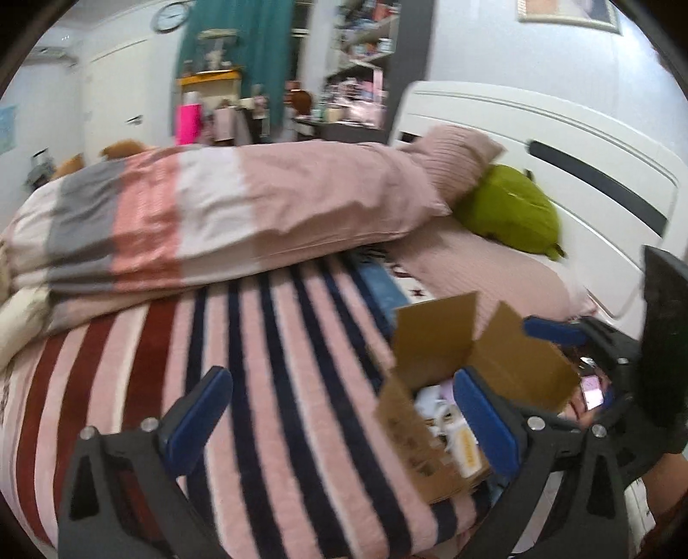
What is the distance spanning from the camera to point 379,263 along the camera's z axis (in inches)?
25.63

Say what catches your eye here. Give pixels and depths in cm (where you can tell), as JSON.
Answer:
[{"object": "box", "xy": [473, 357], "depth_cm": 32.3}, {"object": "white headboard", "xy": [559, 142]}, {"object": "striped blanket", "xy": [275, 387], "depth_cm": 35.3}]

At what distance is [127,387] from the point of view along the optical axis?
11.35 inches

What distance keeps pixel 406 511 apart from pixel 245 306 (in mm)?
434

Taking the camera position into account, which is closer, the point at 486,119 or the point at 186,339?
the point at 186,339

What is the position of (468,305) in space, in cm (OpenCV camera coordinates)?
(15.4, 1.8, 29.8)

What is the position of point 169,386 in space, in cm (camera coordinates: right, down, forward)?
(-25.9, 14.5, 31.4)

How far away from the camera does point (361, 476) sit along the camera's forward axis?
0.261 m

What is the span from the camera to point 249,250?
0.499 m

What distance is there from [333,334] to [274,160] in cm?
43.4

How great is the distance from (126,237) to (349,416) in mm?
522

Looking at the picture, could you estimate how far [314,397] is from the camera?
35.0 centimetres

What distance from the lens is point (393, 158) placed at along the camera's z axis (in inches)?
22.33

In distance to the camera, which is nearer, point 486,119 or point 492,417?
point 492,417

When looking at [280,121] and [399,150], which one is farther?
[280,121]

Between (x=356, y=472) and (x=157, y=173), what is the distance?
70.2cm

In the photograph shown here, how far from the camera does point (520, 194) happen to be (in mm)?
553

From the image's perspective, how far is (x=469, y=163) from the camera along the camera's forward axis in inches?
22.13
